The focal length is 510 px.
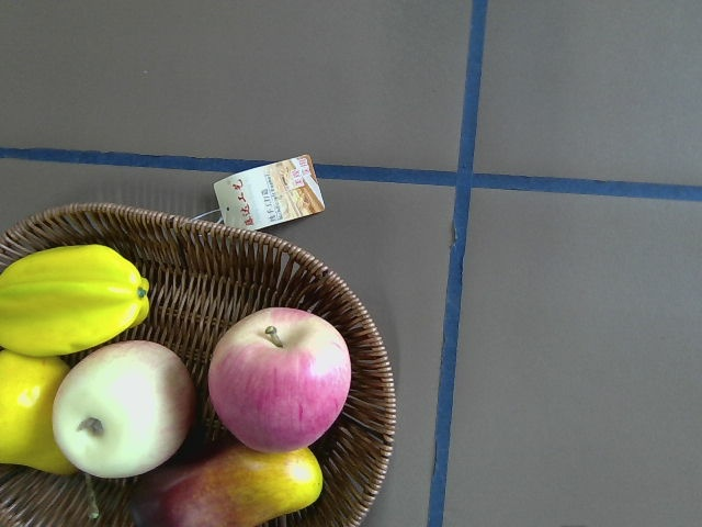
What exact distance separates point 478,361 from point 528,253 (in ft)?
0.27

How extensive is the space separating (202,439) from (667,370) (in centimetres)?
31.4

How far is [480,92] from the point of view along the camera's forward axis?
1.146 feet

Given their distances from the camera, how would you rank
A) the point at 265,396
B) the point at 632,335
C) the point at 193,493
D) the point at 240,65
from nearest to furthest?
the point at 265,396 < the point at 193,493 < the point at 632,335 < the point at 240,65

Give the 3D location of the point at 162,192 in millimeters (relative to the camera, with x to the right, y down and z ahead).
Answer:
(-140, -51, 374)

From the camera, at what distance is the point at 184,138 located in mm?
374

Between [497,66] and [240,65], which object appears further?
[240,65]

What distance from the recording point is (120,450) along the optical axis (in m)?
0.29

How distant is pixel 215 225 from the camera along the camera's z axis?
321mm

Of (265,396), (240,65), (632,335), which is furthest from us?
(240,65)

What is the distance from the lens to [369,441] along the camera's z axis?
31.9 cm

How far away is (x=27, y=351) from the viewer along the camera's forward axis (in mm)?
316

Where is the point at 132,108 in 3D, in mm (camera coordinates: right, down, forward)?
(-165, -115, 379)

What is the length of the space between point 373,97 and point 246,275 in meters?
0.15

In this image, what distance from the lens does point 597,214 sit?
33.8 cm

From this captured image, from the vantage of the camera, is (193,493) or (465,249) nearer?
(193,493)

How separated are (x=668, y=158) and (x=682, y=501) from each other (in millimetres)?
224

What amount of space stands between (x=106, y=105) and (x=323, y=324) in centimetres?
24.1

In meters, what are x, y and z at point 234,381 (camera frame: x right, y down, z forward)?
(-0.064, 0.065, 0.274)

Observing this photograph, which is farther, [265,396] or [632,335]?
[632,335]

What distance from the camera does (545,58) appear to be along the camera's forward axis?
0.34 meters

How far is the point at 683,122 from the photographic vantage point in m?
0.33

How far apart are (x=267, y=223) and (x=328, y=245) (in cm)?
4.5
